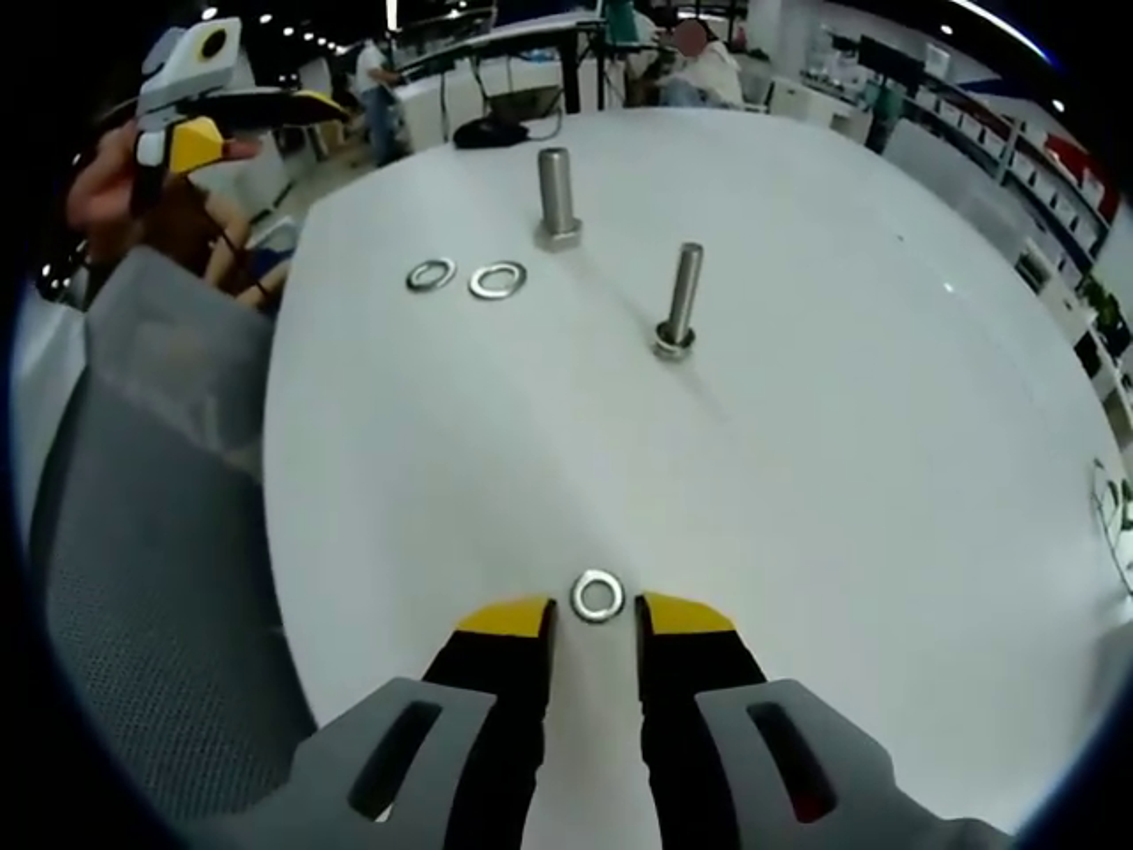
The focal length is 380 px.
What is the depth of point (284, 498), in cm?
14.9
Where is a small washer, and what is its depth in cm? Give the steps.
Position in the image: (597, 597)
Edges: (570, 595), (624, 595)
Size in the image = 624 − 570 = 54 px
Physical size ≈ 1.9 cm
Distance from the camera = focal length × physical size / size in the image = 380 × 1.9 / 54 = 13.4 cm
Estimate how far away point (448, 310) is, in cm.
20.4
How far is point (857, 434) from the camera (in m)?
0.151
